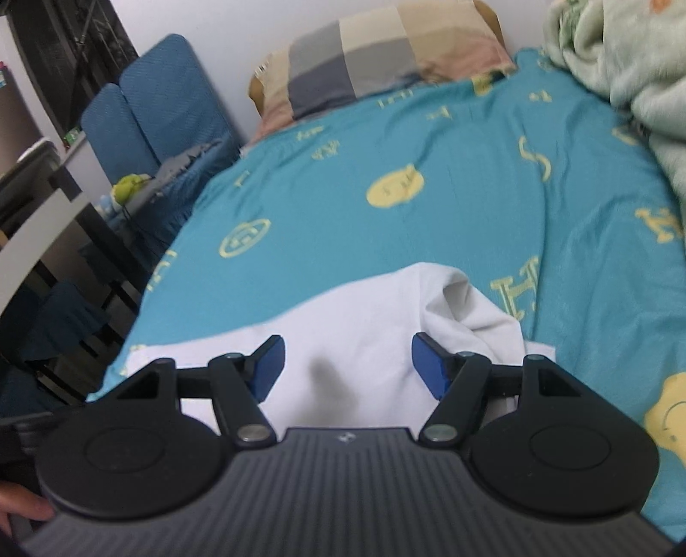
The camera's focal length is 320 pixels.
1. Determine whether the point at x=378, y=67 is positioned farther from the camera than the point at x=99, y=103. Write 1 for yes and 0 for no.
0
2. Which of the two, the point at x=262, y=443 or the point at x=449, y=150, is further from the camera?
the point at x=449, y=150
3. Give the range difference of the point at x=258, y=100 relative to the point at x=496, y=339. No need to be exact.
78 cm
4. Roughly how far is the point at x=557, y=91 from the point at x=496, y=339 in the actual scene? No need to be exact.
51 cm
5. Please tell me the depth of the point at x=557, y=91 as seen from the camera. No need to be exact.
40 cm
